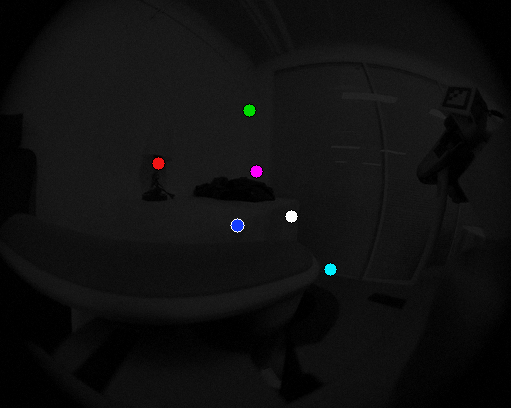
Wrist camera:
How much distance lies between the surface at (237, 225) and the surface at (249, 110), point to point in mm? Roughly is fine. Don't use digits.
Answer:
one thousand four hundred thirty-one millimetres
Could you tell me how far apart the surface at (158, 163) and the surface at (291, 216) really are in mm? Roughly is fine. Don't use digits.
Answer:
eight hundred eighty-two millimetres
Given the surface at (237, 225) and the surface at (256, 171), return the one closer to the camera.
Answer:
the surface at (237, 225)
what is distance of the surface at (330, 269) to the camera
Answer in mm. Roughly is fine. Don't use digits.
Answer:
one thousand one millimetres
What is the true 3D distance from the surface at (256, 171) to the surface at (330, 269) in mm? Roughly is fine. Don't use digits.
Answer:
one thousand two hundred seventy-three millimetres
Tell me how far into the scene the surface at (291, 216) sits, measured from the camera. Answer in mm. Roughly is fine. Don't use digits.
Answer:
eight hundred sixty-three millimetres
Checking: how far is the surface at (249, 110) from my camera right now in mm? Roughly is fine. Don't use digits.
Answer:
one thousand one hundred seventy-nine millimetres
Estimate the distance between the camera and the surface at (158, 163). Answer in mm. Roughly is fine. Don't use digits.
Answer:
four hundred seventy-eight millimetres
